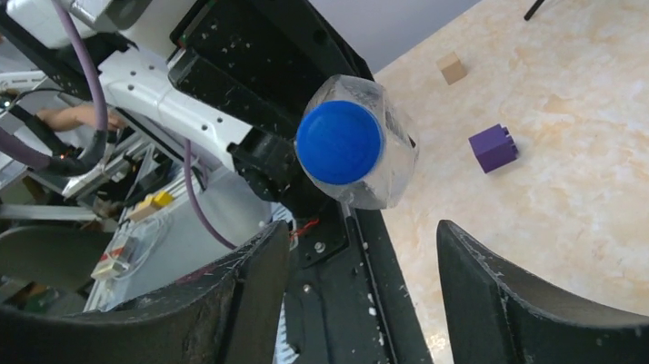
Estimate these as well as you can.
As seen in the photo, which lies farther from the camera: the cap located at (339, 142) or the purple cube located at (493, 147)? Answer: Of the cap located at (339, 142) and the purple cube located at (493, 147), the camera is farther from the purple cube.
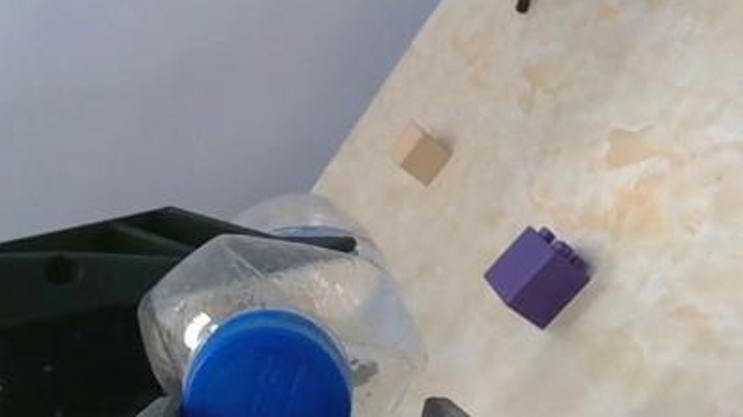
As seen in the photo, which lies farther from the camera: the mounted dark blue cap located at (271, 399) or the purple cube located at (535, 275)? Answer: Of the mounted dark blue cap located at (271, 399) and the purple cube located at (535, 275), the camera is farther from the purple cube.
